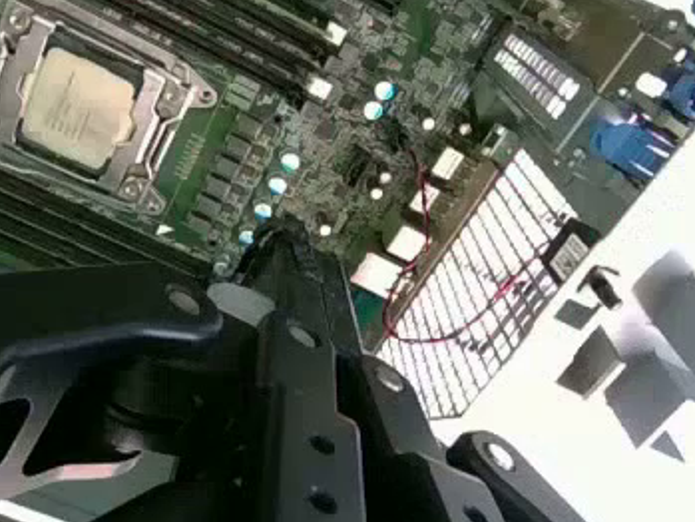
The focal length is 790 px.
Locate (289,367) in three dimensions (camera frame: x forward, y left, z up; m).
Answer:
(0.111, 0.008, -0.015)

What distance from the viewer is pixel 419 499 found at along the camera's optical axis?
0.319 feet

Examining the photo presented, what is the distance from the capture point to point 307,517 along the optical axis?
0.261 ft

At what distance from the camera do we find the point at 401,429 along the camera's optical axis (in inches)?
4.52

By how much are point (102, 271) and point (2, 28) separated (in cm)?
10.5

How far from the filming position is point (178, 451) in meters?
0.111

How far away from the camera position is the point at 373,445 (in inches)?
4.38

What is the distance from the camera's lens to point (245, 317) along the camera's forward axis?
0.130 metres

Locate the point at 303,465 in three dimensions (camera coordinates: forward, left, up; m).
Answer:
(0.087, 0.005, -0.023)

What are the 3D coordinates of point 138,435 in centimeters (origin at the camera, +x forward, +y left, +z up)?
(10.9, 3.0, -2.5)

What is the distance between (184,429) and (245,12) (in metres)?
0.114

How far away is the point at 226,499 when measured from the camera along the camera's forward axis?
8.7cm

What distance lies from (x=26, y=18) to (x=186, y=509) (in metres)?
0.145

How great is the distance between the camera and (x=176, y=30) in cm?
19.0

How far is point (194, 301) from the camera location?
0.396ft

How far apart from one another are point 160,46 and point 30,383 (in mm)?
122
